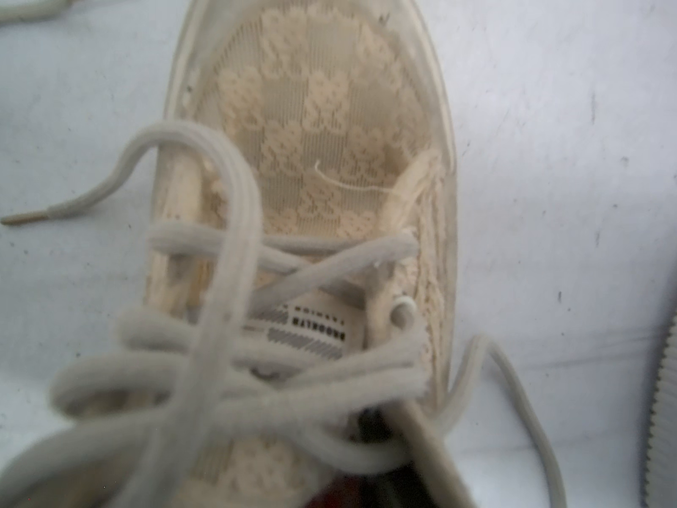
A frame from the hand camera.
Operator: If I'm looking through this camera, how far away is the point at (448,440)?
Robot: Roughly 12.2 cm.
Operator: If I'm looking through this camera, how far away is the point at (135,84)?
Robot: Roughly 10.7 cm.
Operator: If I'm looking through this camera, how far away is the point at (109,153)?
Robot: Roughly 10.5 cm.
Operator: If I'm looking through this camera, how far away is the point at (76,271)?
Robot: Roughly 10.1 cm.
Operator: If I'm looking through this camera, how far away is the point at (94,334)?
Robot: Roughly 10.1 cm.
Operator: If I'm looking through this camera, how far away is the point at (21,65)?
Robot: Roughly 10.1 cm.
